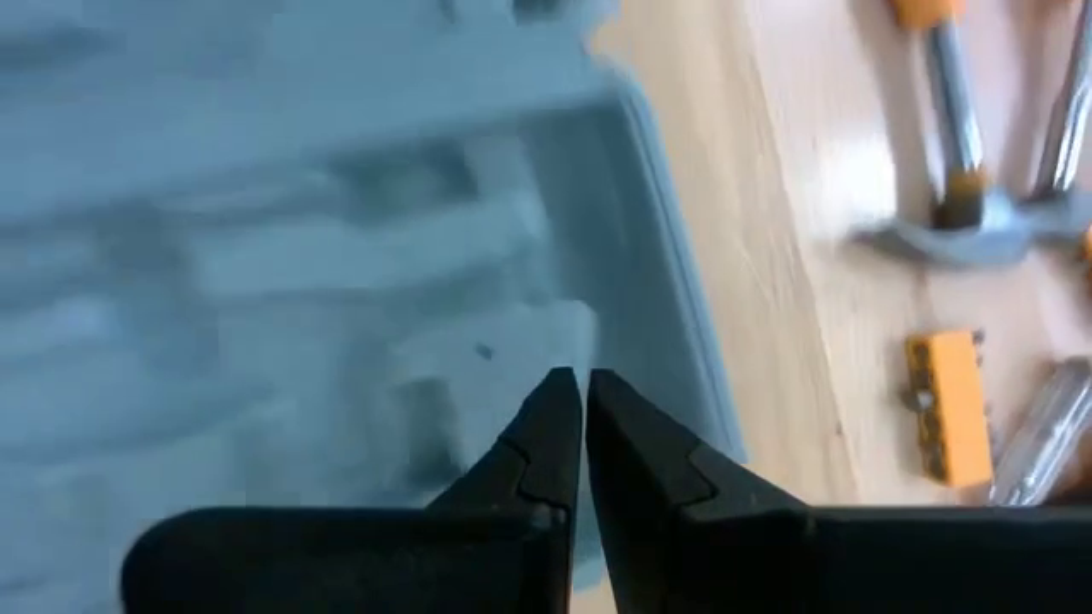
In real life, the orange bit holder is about 50 millimetres long.
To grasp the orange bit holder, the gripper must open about 22 millimetres.
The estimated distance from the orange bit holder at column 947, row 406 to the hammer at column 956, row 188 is 71 millimetres.
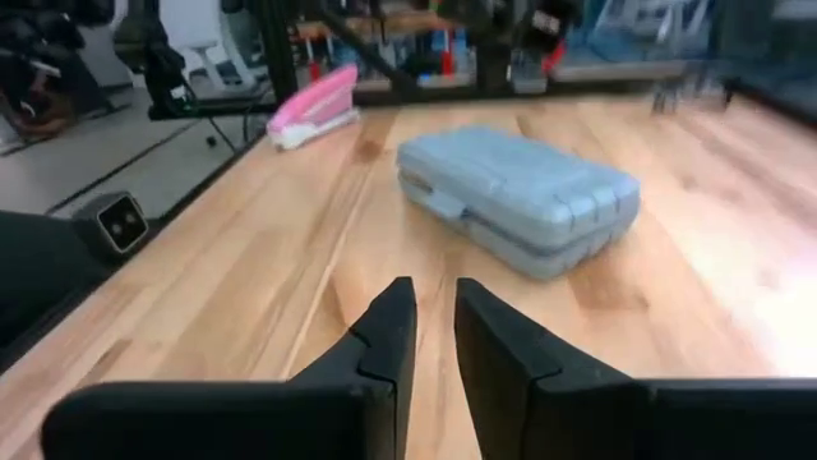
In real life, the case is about 204 millimetres long.
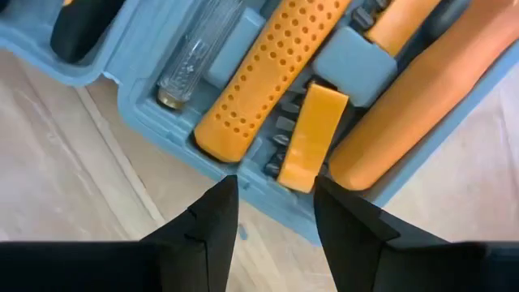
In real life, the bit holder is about 47 millimetres long.
